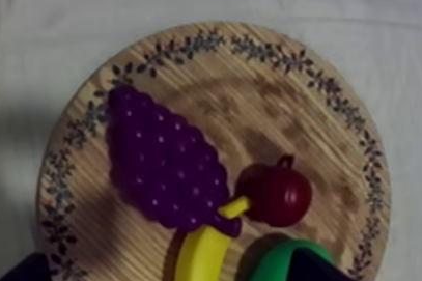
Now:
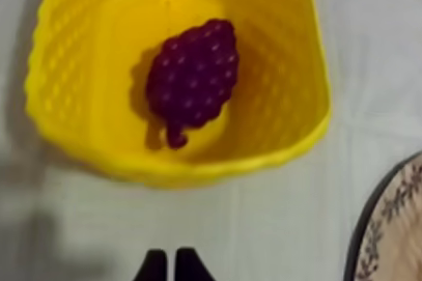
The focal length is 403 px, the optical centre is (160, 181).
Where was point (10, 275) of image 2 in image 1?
out of view
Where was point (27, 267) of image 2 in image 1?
out of view
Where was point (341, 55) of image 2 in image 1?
out of view
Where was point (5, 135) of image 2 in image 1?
out of view
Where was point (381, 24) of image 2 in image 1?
out of view
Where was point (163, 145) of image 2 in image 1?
out of view
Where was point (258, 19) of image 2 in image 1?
out of view
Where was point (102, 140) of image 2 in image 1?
out of view
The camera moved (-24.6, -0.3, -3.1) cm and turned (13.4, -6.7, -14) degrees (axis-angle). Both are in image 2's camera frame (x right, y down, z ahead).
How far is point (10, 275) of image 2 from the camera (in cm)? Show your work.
Match in image 1: out of view, so can't triangulate
Estimated depth ≈ 30.4 cm
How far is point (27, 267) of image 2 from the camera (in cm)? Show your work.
Match in image 1: out of view, so can't triangulate
Estimated depth ≈ 30.7 cm
